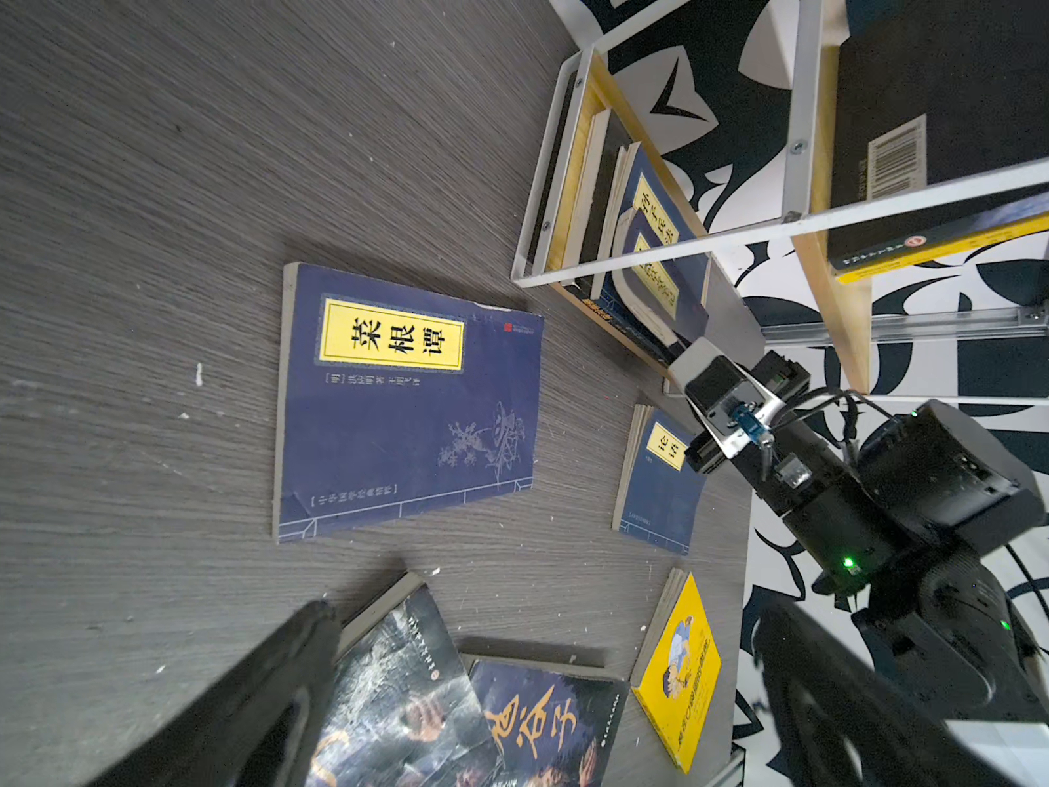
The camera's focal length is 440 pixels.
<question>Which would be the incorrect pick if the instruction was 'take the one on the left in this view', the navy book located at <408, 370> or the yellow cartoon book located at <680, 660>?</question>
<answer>the yellow cartoon book</answer>
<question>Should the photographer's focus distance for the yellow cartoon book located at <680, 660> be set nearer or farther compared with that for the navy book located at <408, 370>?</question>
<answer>farther</answer>
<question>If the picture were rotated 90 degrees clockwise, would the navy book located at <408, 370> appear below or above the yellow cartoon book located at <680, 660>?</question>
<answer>above</answer>
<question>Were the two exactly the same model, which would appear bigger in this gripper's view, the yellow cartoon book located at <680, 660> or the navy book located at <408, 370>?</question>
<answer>the navy book</answer>
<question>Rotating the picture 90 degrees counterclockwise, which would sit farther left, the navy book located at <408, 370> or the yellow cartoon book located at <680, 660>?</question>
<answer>the navy book</answer>
